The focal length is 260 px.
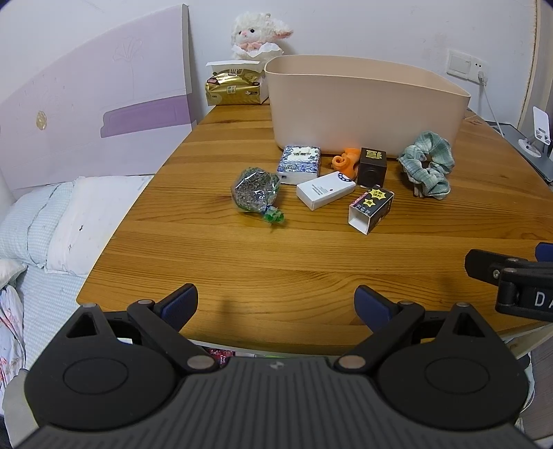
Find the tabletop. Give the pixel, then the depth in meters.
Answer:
[242,263], 0.227 meters

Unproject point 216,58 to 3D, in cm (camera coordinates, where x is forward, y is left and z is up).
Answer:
(64.9, 18.4, 50.4)

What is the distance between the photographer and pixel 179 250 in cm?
24.0

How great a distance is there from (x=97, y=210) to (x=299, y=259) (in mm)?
805

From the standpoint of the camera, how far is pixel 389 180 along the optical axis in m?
0.305

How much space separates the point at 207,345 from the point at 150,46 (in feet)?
2.612

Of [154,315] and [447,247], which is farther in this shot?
[447,247]

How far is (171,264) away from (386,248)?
204mm

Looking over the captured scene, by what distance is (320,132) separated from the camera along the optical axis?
12.39 inches

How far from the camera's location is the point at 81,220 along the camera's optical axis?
2.333 ft

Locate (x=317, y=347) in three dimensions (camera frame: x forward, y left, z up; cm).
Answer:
(16.9, -2.8, -8.7)

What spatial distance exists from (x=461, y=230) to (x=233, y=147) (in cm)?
33.6

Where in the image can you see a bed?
[45, 221]

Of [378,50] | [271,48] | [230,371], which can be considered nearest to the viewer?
[230,371]

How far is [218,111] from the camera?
518 mm

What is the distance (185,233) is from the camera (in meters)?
0.257

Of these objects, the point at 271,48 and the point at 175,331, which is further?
the point at 271,48

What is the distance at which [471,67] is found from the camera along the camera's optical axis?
0.531 meters

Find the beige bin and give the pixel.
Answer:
(363, 104)

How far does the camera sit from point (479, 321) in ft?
0.220
